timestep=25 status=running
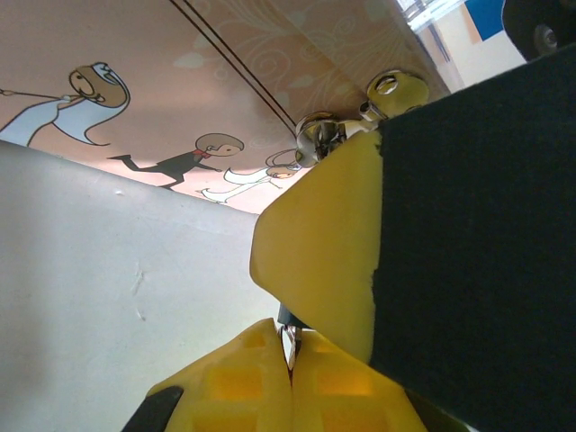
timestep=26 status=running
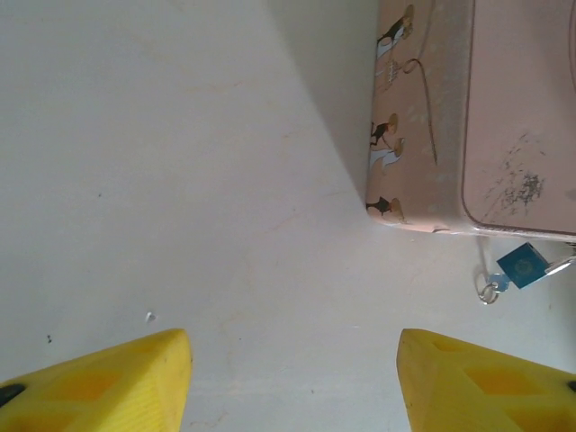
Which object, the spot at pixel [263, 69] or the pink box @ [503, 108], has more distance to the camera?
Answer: the spot at pixel [263, 69]
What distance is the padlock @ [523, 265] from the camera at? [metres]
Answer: roughly 0.245 m
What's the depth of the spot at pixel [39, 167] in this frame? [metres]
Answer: roughly 0.178 m
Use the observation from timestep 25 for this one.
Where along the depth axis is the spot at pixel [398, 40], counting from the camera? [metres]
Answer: roughly 0.061 m
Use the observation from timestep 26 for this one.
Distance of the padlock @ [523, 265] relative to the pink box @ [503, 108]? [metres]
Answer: roughly 0.141 m
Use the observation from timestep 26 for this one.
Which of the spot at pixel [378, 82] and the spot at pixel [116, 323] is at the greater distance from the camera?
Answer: the spot at pixel [378, 82]
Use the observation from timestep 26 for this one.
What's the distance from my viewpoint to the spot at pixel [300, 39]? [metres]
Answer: roughly 0.218 m
